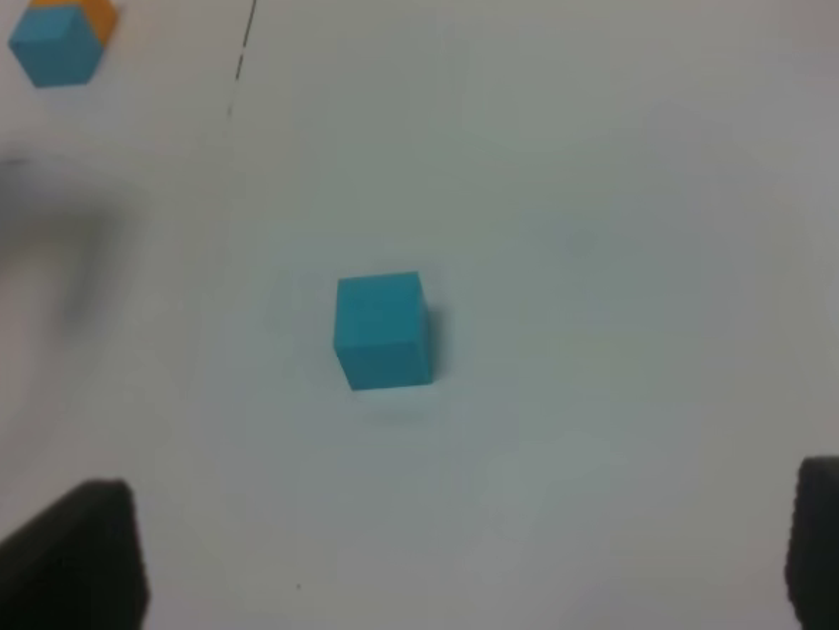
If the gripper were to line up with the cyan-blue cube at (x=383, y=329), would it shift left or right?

Left!

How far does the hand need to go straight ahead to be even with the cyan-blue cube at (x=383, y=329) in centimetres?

Still 25.6 cm.

